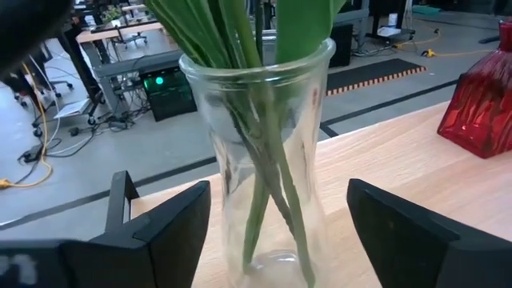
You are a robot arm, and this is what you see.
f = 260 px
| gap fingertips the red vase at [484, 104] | 237 millimeters |
